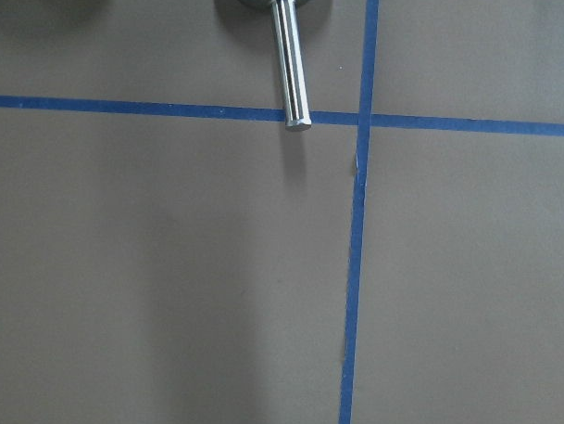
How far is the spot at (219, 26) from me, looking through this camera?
It's roughly 35.0 centimetres from the lens.

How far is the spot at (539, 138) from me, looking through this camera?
It's roughly 34.5 centimetres from the lens.

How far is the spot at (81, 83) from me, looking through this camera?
It's roughly 35.7 centimetres from the lens.

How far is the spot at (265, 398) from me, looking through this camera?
It's roughly 36.3 centimetres from the lens.

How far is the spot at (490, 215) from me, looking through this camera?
It's roughly 35.0 centimetres from the lens.

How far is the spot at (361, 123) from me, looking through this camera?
It's roughly 35.0 centimetres from the lens.

